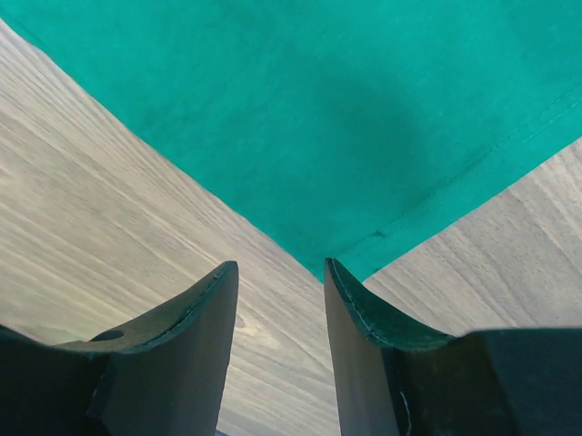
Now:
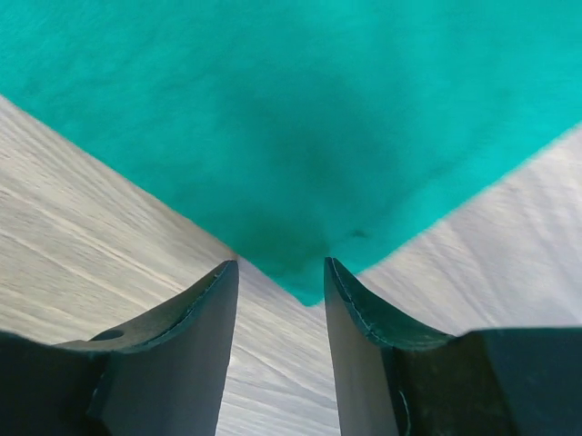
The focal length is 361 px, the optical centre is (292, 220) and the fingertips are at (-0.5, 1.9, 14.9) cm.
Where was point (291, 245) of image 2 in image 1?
[324, 242]
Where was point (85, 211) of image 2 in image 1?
[172, 210]
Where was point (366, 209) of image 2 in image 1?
[385, 213]
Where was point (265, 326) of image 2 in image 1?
[304, 314]
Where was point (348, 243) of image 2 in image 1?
[370, 242]
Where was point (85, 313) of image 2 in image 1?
[165, 292]
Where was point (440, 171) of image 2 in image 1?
[451, 180]
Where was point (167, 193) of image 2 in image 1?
[229, 197]
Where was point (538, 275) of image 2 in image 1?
[559, 284]
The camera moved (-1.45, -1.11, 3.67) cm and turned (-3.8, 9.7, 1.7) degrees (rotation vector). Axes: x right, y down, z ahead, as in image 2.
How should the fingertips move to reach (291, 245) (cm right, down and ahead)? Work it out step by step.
Same point in image 1: (324, 242)
Lens distortion: small
Without the rotation = (324, 242) rotated by (3.8, -9.7, -1.7) degrees = (263, 218)
Parallax in x = 263 - 291 = -28 px
Pixels from centre = 263 - 292 = -29 px
Depth = (focal length * move right - pixels from centre * move ahead) / parallax = (361 * (-1.45) - (-29) * 3.67) / (-28) = (-523.45 - (-106.43)) / (-28) = -417.02 / (-28) = 14.9 cm
Right of the camera = (x - centre x) * depth / focal length = (291 - 292) * 14.9 / 361 = 0.0 cm
Down from the camera = (y - centre y) * depth / focal length = (245 - 220) * 14.9 / 361 = 1.0 cm
From the fingertips = (right, down, depth) - fingertips = (0.0, 1.0, 14.9) - (-0.5, 1.9, 14.9) = (0.5, -0.9, 0.0) cm
Is that point where the fingertips would close? maybe
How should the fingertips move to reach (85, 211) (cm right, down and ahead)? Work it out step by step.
Same point in image 1: (172, 210)
Lens distortion: small
Without the rotation = (172, 210) rotated by (3.8, -9.7, -1.7) degrees = (98, 189)
Parallax in y = 189 - 211 = -22 px
Pixels from centre = 189 - 220 = -31 px
Depth = (focal length * move down - pixels from centre * move ahead) / parallax = (361 * (-1.11) - (-31) * 3.67) / (-22) = (-400.71 - (-113.77)) / (-22) = -286.94 / (-22) = 13.0 cm
Right of the camera = (x - centre x) * depth / focal length = (85 - 292) * 13.0 / 361 = -7.5 cm
Down from the camera = (y - centre y) * depth / focal length = (211 - 220) * 13.0 / 361 = -0.3 cm
From the fingertips = (right, down, depth) - fingertips = (-7.5, -0.3, 13.0) - (-0.5, 1.9, 14.9) = (-7.0, -2.2, -1.9) cm
Is that point where the fingertips would close? no
